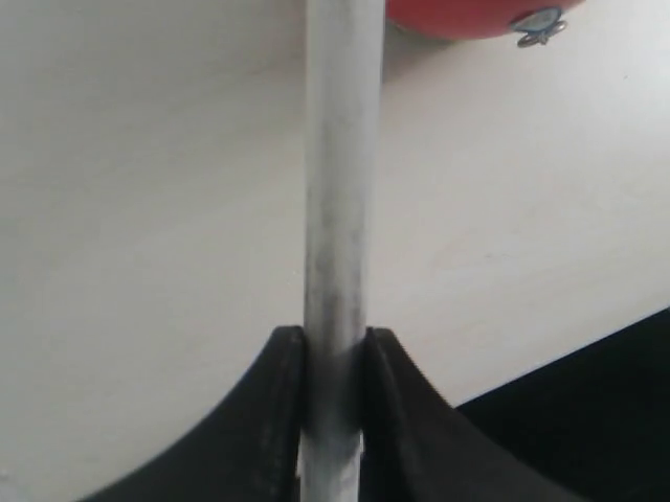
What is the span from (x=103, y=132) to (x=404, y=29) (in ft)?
0.492

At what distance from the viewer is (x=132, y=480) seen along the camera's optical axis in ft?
0.202

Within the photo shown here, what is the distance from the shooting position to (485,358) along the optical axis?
0.274 metres

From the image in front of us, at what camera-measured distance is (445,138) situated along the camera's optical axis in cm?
26.1

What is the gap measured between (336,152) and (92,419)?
213 millimetres

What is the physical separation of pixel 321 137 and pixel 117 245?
0.175m

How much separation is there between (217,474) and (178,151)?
198mm

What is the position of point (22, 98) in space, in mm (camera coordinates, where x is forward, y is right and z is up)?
(228, -136, 57)

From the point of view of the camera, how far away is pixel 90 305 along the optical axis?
239 mm

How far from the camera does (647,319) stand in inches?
11.52

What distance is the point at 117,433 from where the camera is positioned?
0.808ft

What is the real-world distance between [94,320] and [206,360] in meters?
0.054

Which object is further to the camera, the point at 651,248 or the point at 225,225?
the point at 651,248

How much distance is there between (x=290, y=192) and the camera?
0.822 feet

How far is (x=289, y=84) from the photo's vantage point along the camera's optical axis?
24.6 cm

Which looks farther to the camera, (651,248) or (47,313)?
(651,248)

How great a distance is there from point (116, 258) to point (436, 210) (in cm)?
15.6

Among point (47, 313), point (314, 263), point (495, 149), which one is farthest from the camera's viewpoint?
point (495, 149)

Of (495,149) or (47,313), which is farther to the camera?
(495,149)

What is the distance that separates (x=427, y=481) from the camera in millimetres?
62

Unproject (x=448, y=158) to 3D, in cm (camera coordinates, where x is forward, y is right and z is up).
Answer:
(26.2, 5.9, 3.5)

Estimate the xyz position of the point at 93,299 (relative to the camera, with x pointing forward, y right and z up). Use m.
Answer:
(0.239, -0.110, -0.033)

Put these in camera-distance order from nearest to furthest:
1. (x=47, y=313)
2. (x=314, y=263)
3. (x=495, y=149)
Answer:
(x=314, y=263)
(x=47, y=313)
(x=495, y=149)
